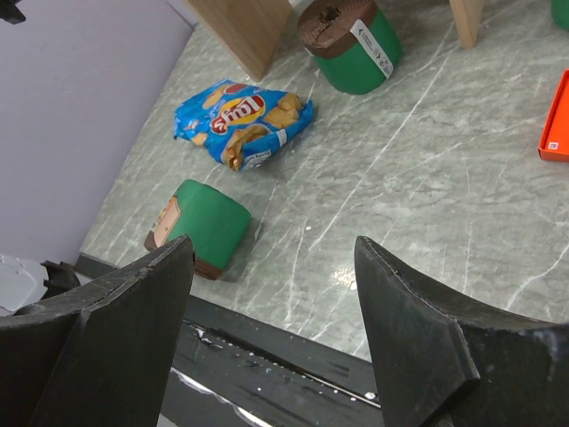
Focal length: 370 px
In a straight line, how far is the orange razor package from the fingertips (centimetres)? A rough figure will do. Answer in JSON.
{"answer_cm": 35}
Approach-axis distance from fingertips to the green roll at (348, 36), please. In centimetres, please. A rough figure will do. Answer in JSON.
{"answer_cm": 38}
With respect to the gripper, is the green roll at (348, 36) located on the left or on the right? Answer in JSON.
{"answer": "right"}
